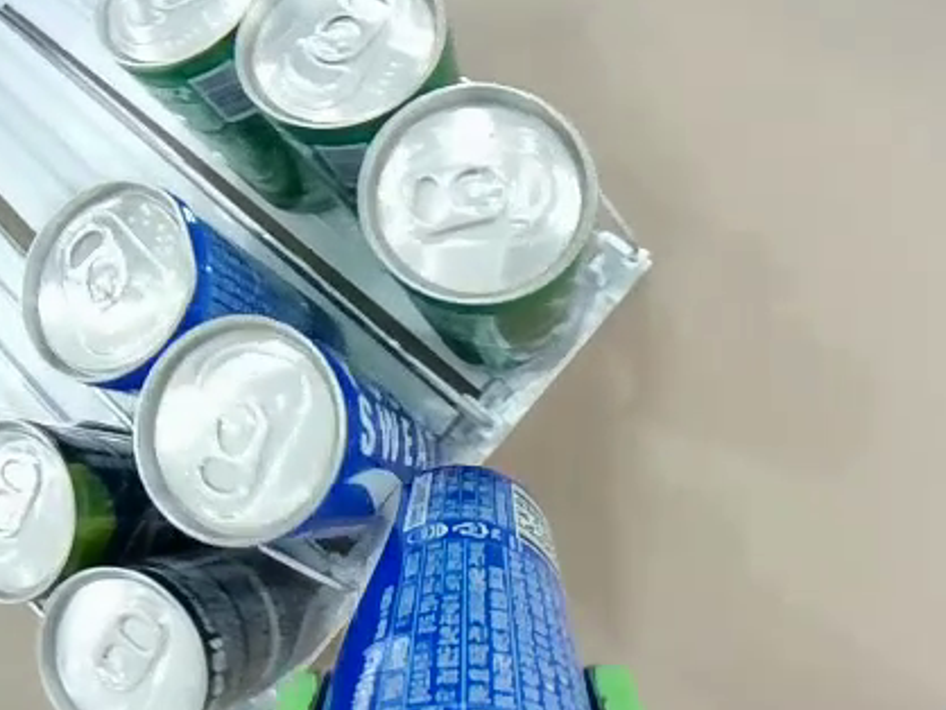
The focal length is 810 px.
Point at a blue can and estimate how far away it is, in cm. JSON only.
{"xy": [263, 442], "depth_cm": 17.6}
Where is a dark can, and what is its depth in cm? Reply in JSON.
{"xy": [41, 503], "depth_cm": 20.1}
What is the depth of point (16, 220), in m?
0.338
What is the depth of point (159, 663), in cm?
19.7
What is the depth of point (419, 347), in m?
0.310
